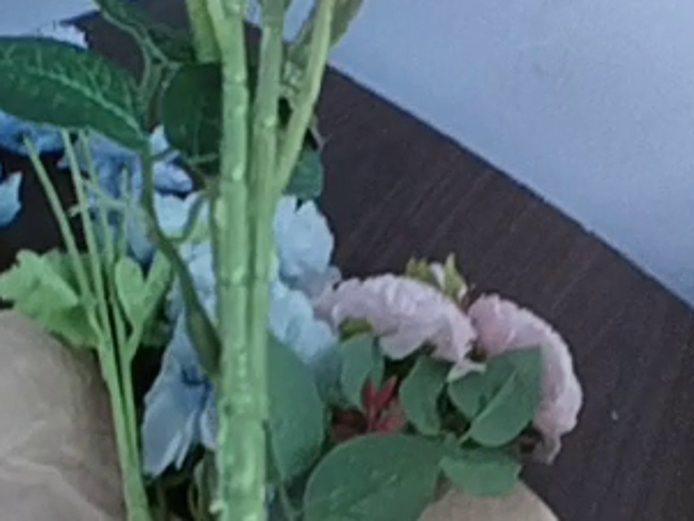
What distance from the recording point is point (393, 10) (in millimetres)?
600

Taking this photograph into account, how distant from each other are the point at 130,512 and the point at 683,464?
30.0 centimetres

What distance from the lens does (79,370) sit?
11.95 inches

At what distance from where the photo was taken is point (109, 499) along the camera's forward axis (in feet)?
0.89

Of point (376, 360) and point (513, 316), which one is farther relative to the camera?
point (513, 316)

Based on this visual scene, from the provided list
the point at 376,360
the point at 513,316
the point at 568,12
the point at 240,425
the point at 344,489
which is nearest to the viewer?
the point at 240,425

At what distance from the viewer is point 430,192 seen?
1.613ft

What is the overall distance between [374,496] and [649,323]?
311mm

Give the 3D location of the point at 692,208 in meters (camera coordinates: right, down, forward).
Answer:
(0.252, -0.043, 0.530)

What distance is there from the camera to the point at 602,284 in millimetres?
485

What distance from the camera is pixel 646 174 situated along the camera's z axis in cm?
54.2

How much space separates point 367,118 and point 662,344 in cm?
24.6

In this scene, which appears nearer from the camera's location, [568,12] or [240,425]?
[240,425]

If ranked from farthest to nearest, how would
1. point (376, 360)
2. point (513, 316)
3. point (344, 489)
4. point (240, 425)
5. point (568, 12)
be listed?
point (568, 12) > point (513, 316) > point (376, 360) > point (344, 489) > point (240, 425)

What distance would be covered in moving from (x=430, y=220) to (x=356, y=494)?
268mm

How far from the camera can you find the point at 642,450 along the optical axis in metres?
0.39

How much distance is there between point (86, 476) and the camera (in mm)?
273

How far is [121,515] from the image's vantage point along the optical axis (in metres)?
0.27

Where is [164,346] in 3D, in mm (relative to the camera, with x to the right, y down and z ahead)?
(-72, 34, 298)

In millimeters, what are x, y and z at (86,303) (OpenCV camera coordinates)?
(-103, 16, 296)

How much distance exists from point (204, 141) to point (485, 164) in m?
0.44

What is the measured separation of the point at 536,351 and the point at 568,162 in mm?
297
